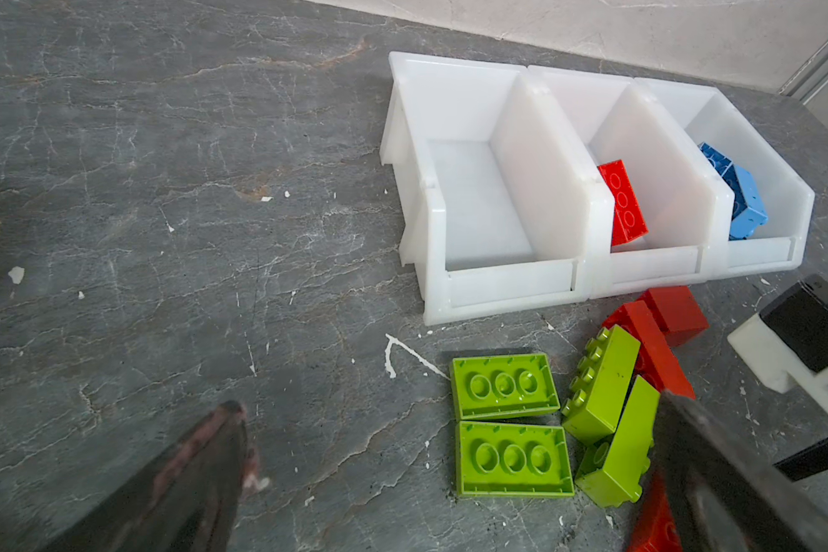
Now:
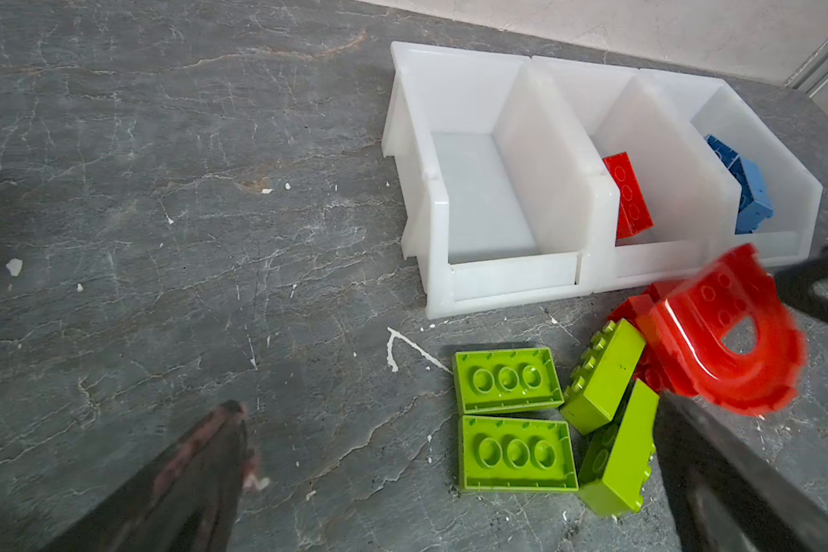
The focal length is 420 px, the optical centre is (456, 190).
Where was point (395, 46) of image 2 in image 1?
[394, 56]
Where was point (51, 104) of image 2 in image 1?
[53, 114]
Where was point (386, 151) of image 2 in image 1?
[384, 159]
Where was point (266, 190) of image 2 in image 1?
[265, 198]
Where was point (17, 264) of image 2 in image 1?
[19, 272]
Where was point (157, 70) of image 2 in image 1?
[158, 79]
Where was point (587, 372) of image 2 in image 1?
[586, 385]
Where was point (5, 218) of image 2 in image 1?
[8, 227]
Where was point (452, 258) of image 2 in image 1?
[449, 265]
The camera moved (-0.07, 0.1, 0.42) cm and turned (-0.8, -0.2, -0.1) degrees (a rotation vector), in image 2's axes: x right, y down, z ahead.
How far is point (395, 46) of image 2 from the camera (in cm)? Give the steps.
Match in image 1: (394, 56)
Lens distortion: small, but non-square pixels can throw off triangulation
Estimated depth ~ 30.8 cm
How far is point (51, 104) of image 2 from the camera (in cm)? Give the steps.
Match in image 1: (53, 114)
Lens distortion: small
Without the rotation = (53, 114) rotated by (0.8, 0.2, 0.1) degrees = (55, 107)
Disparity in x = 55 - 51 = 4 px, too small to triangulate
Estimated depth ~ 28.9 cm
